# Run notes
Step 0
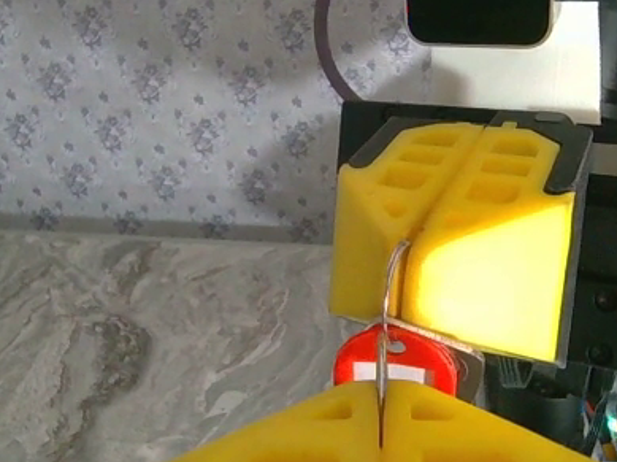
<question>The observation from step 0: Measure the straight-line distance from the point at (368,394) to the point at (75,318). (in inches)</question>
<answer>around 23.6 inches</answer>
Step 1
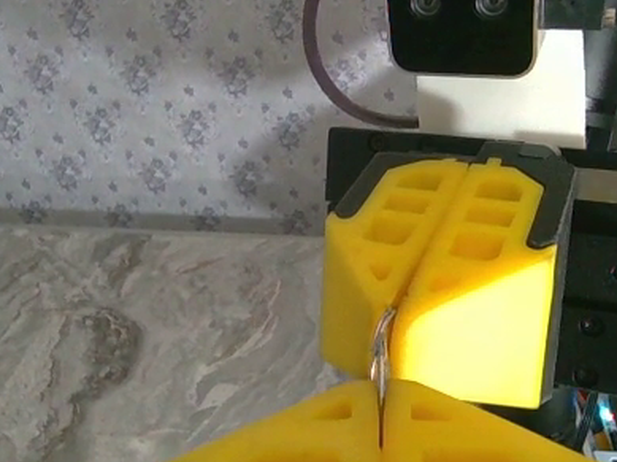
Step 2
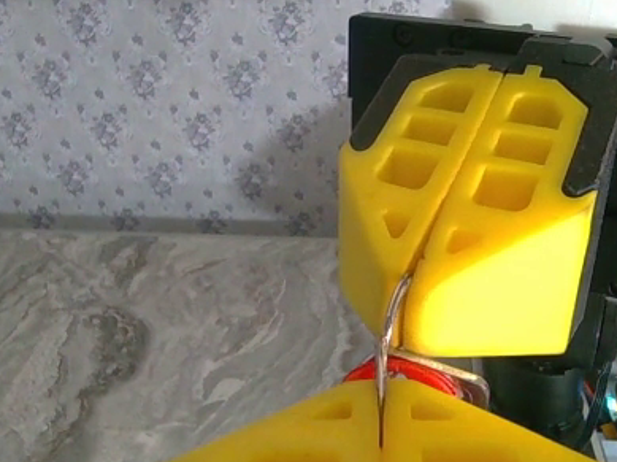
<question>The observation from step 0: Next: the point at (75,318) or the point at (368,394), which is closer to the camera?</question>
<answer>the point at (368,394)</answer>
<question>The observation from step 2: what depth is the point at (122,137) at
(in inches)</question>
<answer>around 30.8 inches</answer>
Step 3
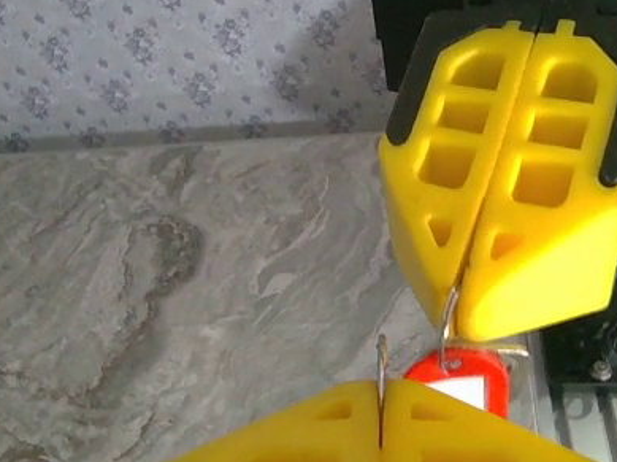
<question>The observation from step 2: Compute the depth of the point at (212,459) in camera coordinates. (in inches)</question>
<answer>around 2.8 inches</answer>
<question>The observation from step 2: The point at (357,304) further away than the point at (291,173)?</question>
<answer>no</answer>
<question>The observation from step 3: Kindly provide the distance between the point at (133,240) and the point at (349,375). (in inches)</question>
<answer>around 11.1 inches</answer>
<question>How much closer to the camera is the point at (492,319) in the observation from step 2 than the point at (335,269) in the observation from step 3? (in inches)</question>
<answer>17.5 inches</answer>
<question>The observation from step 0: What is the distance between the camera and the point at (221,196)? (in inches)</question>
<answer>around 31.4 inches</answer>
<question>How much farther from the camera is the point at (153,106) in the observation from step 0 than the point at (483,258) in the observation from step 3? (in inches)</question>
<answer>25.2 inches</answer>
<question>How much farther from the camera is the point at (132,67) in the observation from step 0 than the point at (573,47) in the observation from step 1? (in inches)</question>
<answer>22.1 inches</answer>
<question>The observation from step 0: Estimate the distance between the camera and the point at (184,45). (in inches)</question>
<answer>around 27.6 inches</answer>
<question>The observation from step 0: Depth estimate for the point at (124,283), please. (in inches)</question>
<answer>around 26.7 inches</answer>
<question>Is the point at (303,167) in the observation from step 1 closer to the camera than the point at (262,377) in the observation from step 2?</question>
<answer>no</answer>
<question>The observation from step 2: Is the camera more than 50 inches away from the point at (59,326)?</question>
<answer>no</answer>
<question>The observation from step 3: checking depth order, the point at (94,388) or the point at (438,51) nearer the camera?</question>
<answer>the point at (438,51)</answer>
